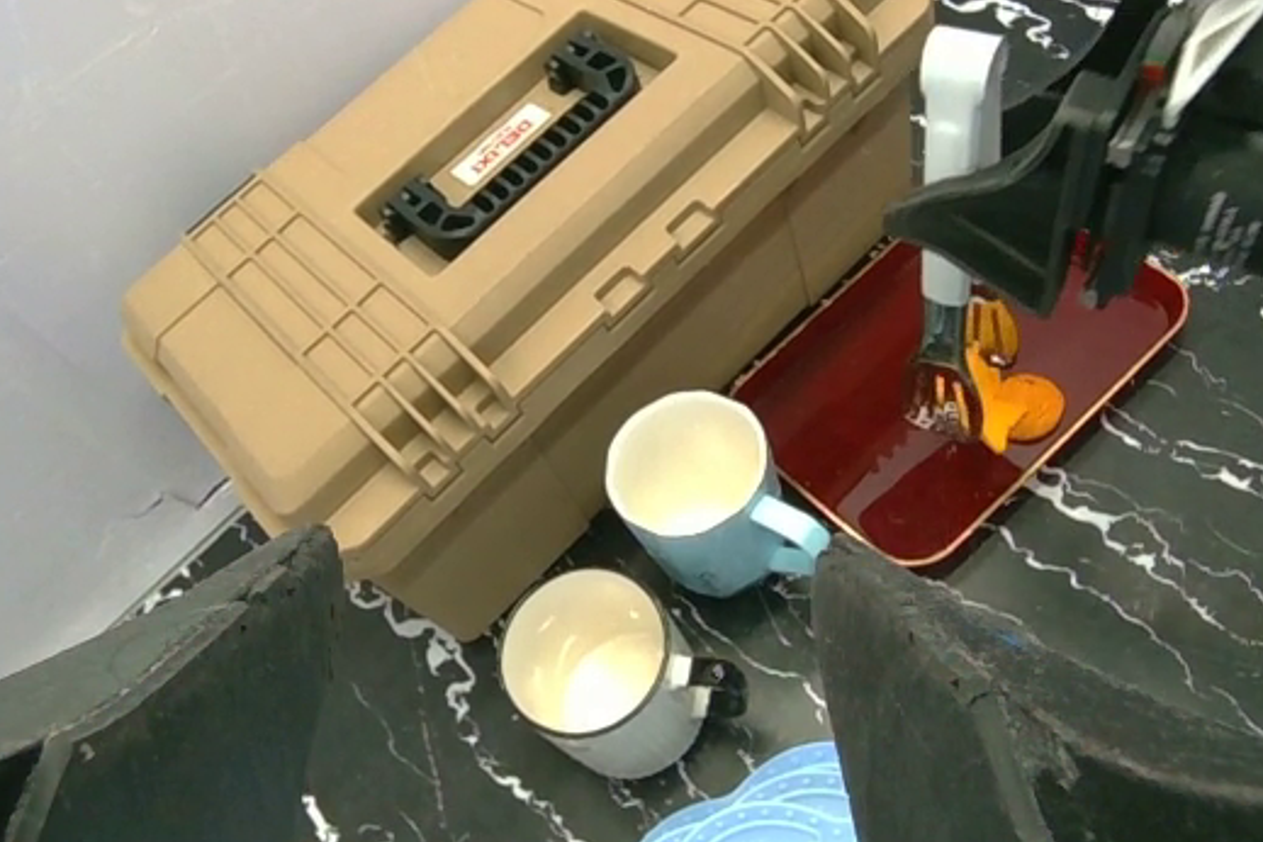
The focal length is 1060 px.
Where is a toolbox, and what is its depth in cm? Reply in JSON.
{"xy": [307, 290], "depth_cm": 52.6}
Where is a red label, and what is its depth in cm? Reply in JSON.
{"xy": [509, 132], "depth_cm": 56.2}
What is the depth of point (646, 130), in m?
0.507
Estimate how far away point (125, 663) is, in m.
0.094
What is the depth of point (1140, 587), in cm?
53.5
